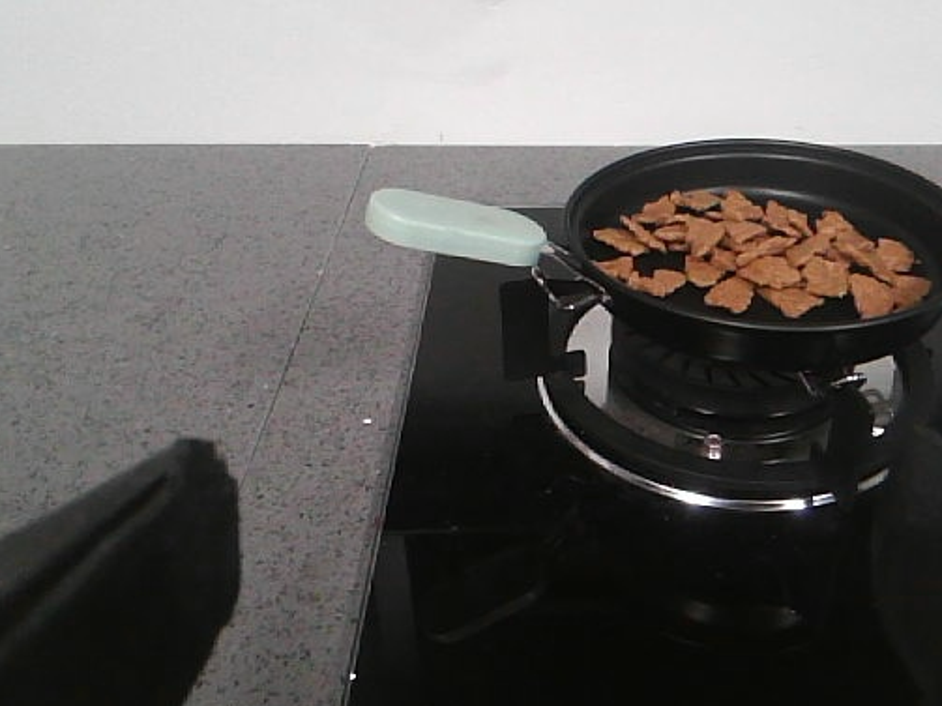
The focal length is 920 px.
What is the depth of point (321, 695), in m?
0.297
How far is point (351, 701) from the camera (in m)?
0.293
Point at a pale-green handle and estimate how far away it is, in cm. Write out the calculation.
Position in the image: (411, 220)
Edges: (368, 211), (545, 245)
Apparent span = √((545 − 368)² + (245 − 211)²) = 180 px
Physical span ≈ 6.3 cm
Distance from the camera = focal length × physical span ÷ apparent span = 920 × 6.3 ÷ 180 = 32.2 cm
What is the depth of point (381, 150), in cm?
64.4
